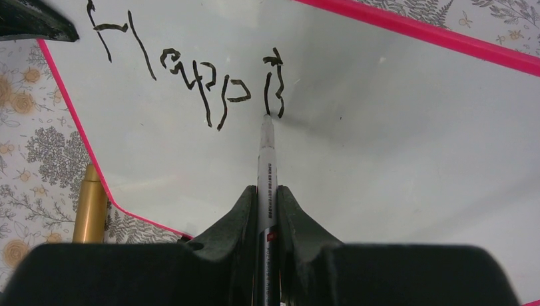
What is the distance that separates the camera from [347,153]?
0.598 ft

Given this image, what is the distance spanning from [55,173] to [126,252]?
44.0cm

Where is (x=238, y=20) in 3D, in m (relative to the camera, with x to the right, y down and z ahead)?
(-0.015, -0.065, 0.142)

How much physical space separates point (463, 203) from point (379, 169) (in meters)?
0.059

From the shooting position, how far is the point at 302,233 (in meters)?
0.085

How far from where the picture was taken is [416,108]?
5.76 inches

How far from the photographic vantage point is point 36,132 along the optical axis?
0.381 meters

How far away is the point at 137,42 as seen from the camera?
0.554 feet

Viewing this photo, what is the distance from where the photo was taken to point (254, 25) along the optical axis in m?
0.142

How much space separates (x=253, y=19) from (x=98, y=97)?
0.472ft

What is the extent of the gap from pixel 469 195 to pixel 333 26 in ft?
0.440

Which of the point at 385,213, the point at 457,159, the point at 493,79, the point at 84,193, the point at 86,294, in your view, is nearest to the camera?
the point at 86,294

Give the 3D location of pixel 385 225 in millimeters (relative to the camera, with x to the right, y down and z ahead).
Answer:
(90, 56, 224)

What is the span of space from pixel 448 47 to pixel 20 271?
0.492ft

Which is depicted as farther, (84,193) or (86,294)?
(84,193)

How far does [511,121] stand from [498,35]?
30.2 centimetres

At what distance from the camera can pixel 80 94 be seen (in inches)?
8.54

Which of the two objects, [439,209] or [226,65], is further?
[439,209]

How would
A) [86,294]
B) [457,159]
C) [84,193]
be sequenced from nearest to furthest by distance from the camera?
[86,294], [457,159], [84,193]

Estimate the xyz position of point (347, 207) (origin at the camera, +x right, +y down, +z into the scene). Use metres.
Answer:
(0.060, 0.042, 0.221)

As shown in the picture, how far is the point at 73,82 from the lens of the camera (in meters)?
0.209

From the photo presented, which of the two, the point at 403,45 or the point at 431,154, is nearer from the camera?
the point at 403,45

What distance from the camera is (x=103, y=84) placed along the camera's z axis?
20.3 cm
